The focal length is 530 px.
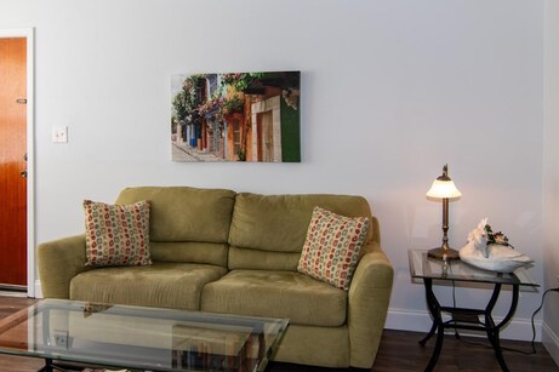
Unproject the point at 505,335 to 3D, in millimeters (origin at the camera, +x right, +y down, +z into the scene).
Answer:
(1436, 951, 3449)

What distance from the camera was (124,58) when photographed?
152 inches

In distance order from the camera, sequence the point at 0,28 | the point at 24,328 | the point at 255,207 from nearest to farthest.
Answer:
the point at 24,328 < the point at 255,207 < the point at 0,28

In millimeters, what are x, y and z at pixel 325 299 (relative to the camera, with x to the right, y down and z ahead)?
(230, 572, 2681)

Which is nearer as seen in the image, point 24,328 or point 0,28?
point 24,328

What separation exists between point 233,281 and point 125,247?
76 cm

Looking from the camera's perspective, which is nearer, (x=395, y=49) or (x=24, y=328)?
(x=24, y=328)

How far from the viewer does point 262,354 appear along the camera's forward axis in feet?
6.55

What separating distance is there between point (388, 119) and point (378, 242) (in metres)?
0.82

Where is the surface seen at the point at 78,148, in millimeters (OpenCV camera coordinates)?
(-1529, -285, 3972)

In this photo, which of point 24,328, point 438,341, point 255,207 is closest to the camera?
point 24,328

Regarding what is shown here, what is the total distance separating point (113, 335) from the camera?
7.12ft

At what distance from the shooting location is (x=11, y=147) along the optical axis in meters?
4.16

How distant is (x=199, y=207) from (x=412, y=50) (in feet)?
5.67

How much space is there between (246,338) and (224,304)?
2.21 ft

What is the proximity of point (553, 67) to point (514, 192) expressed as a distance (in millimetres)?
787

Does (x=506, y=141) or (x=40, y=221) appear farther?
(x=40, y=221)

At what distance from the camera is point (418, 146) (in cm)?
350

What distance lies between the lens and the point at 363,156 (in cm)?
357

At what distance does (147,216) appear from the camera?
337cm

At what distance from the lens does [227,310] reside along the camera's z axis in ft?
9.19

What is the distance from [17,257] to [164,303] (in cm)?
199

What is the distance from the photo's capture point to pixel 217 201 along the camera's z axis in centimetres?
343
